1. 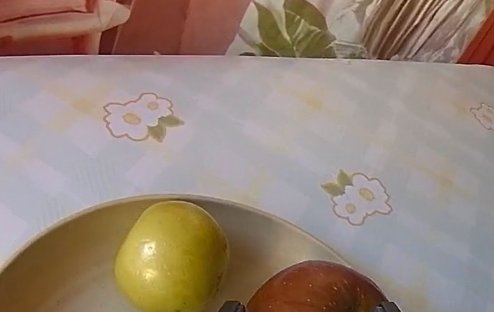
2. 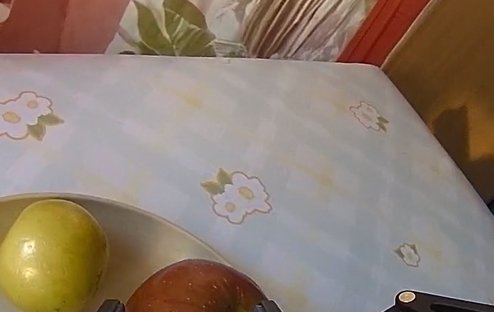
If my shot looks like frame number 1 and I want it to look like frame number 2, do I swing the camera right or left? right
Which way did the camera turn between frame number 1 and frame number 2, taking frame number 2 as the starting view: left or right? left
